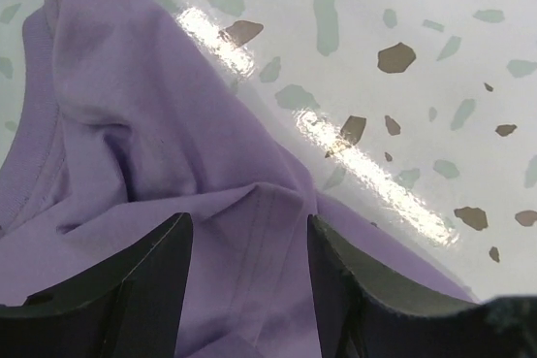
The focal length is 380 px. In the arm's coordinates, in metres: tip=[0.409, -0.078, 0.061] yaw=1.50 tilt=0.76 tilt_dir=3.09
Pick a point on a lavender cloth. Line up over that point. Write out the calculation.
Lavender cloth: at (134, 137)
Where the gripper would land: (250, 214)
Gap right in the image ≈ -0.052 m
Gap up in the image ≈ 0.033 m
Image right, in the arm's axes = (cos(yaw), sin(yaw)) = (cos(1.50), sin(1.50)) = (0.071, 0.997)
Image up, in the arm's axes = (-sin(yaw), cos(yaw)) = (-0.997, 0.071)
Move = gap right × image right + gap up × image up = -0.052 × (0.071, 0.997) + 0.033 × (-0.997, 0.071) = (-0.037, -0.050) m
Goal = tip + move = (0.409, -0.078) + (-0.037, -0.050) = (0.372, -0.128) m
Distance to move = √((-0.037)² + (-0.050)²) = 0.062 m
Lined up to begin with (within 0.02 m)? 0.062 ≥ 0.02, so no
